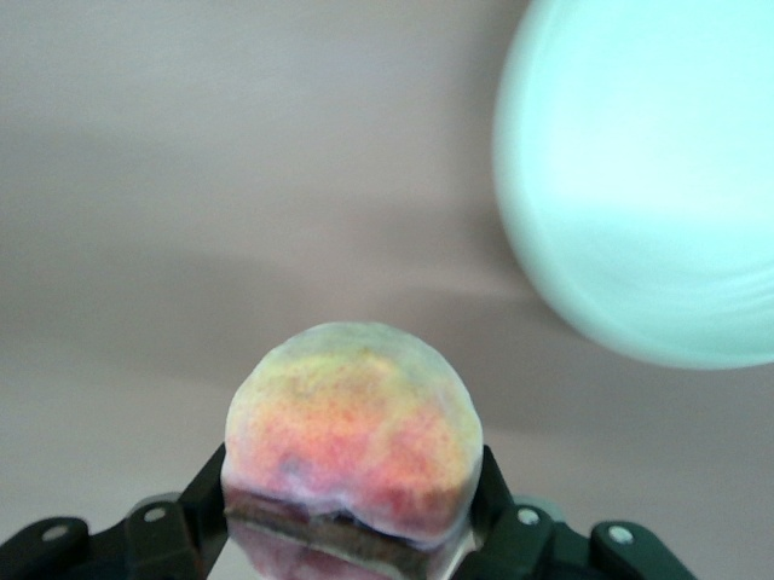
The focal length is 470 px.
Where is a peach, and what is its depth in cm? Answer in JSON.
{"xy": [353, 422], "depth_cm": 10.7}
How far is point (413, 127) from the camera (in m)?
0.236
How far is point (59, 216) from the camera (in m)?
0.262
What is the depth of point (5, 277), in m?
0.275
